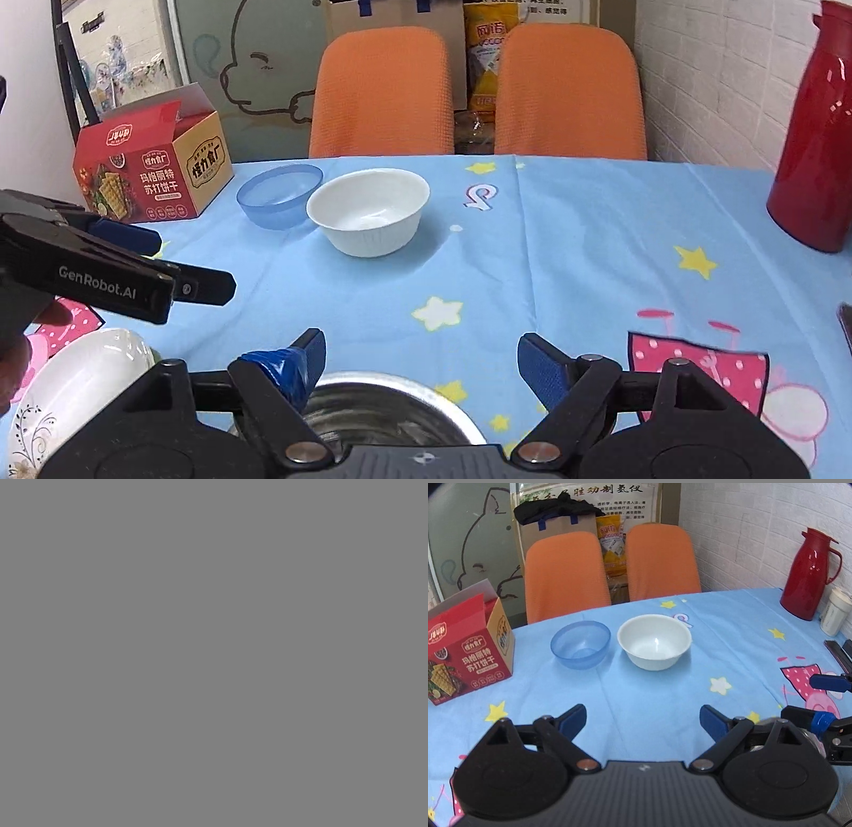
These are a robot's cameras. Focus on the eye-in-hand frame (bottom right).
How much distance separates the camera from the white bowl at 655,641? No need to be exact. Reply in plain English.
14 inches.
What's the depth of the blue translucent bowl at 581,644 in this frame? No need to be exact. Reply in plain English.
About 14 inches from the camera.
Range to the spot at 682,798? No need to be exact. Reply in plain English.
Maybe 2 inches.
